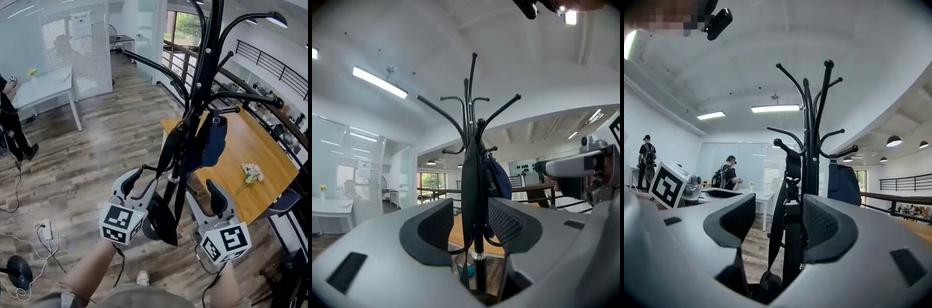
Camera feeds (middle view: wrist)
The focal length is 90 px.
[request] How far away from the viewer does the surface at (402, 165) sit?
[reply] 2.800 m
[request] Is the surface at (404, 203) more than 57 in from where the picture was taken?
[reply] yes
